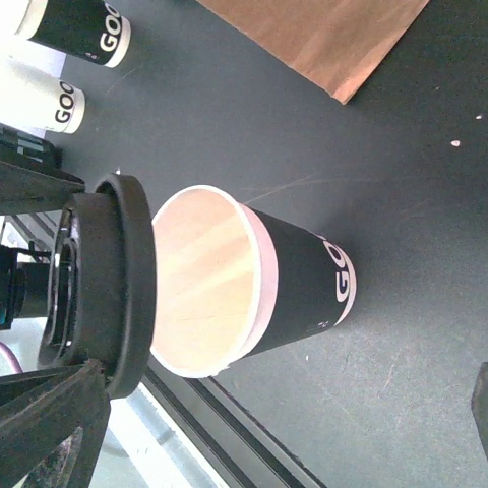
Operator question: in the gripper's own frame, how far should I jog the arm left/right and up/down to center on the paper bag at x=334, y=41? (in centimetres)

To line the gripper up with the paper bag at x=334, y=41 in its own frame, it should move 2.5 cm right and 7.8 cm up.

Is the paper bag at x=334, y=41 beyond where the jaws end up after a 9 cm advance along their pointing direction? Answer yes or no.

yes

